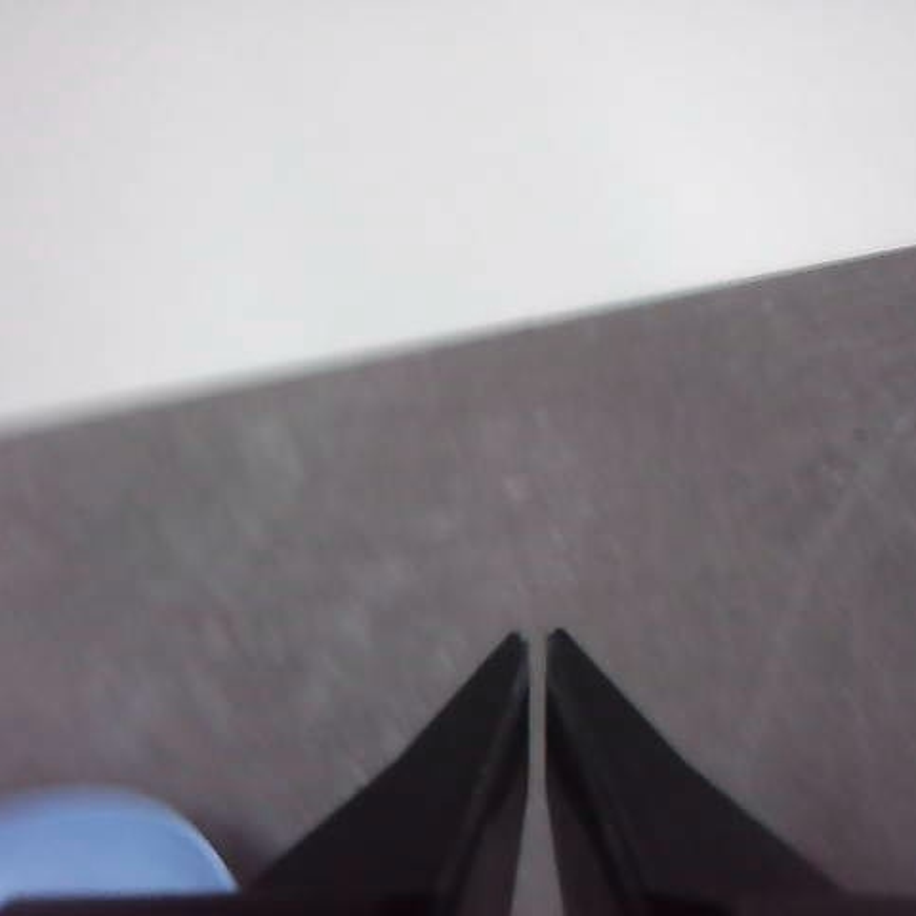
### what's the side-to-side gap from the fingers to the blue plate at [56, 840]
Left by 169 mm

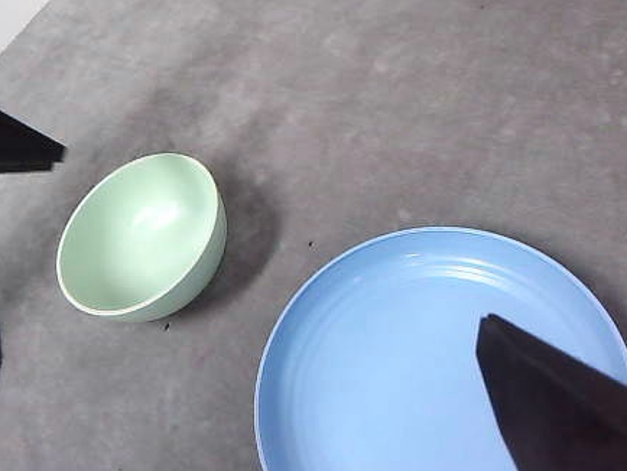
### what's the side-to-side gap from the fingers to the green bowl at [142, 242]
Left by 79 mm

